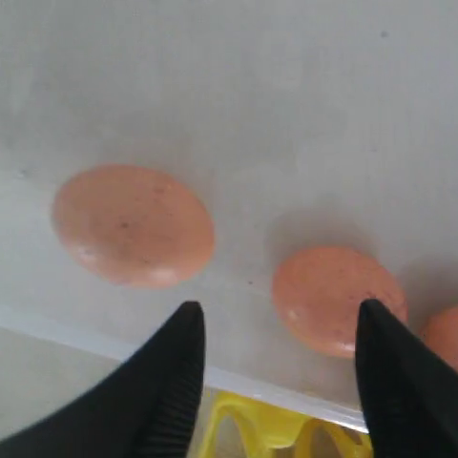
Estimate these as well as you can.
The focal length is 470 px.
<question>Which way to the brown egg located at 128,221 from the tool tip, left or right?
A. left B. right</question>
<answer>A</answer>
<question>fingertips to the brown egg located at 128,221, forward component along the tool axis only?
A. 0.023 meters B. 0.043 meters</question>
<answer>B</answer>
